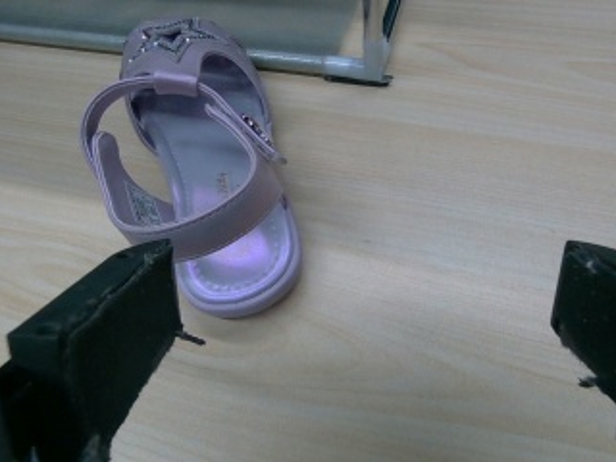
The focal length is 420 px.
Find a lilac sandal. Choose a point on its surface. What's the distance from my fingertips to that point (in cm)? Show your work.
Where the fingertips would meet: at (361, 255), depth ≈ 11.2 cm
Lilac sandal: at (189, 87), depth ≈ 15.8 cm
Ahead = object depth − fingertip depth = 15.8 − 11.2 = 4.6 cm
Right of the fingertips ≈ -6.1 cm
Down from the fingertips ≈ -6.1 cm
Total distance = √(ahead² + right² + down²) = √(4.6² + (-6.1)² + (-6.1)²) = 9.8 cm
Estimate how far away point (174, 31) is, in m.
0.21
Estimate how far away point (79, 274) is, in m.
0.19
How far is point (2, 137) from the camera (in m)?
0.24
